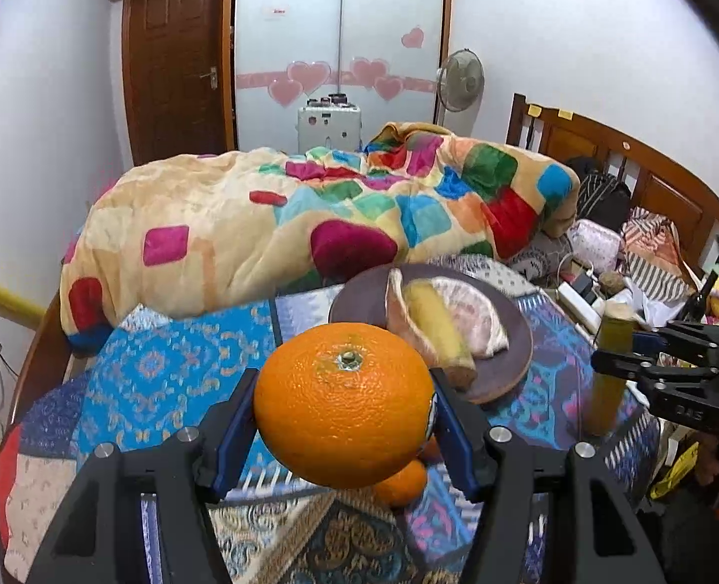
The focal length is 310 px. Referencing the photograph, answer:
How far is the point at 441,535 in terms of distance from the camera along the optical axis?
5.59 inches

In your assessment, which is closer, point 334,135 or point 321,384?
point 321,384

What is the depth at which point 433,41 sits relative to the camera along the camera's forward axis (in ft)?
5.315

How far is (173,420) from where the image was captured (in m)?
0.198

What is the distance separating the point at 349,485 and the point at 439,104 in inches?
85.98

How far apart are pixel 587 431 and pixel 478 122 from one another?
201.9cm

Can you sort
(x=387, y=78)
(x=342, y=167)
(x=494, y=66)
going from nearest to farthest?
(x=342, y=167), (x=494, y=66), (x=387, y=78)

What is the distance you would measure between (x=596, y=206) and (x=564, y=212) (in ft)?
1.178

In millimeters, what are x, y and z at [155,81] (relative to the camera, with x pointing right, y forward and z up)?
(-1586, 1591, 1684)

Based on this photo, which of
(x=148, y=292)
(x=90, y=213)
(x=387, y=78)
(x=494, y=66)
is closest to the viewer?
(x=148, y=292)

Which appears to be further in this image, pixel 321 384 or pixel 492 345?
pixel 492 345

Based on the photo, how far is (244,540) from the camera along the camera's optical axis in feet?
0.436

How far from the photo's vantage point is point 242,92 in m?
1.532

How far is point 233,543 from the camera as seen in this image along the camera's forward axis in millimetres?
130

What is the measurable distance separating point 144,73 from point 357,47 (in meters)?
1.685

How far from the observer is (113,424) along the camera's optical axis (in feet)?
0.587

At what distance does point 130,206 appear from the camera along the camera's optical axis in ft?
1.626

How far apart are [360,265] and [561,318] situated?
320 mm

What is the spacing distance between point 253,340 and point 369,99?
2.050 m

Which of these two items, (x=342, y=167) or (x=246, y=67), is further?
(x=246, y=67)

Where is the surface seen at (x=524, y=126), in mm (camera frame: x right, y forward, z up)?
(925, 1340, 912)

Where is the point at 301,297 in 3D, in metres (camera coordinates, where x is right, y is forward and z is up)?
(-0.063, 0.332, -0.006)

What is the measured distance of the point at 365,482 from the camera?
0.083 m
